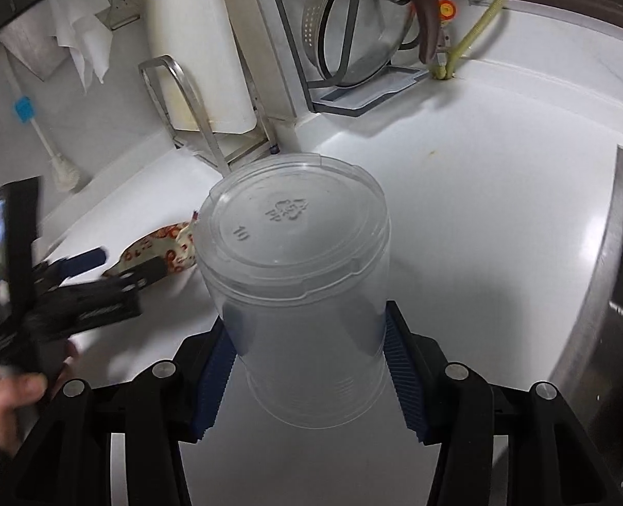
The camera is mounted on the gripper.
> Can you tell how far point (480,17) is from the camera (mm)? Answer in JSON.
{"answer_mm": 320}
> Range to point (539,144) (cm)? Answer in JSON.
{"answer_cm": 27.9}
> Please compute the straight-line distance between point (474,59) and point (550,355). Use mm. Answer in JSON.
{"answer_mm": 463}
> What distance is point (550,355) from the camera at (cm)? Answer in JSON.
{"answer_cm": 15.0}
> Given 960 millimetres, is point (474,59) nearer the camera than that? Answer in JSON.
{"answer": true}
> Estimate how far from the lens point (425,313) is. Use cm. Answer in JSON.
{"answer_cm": 19.8}
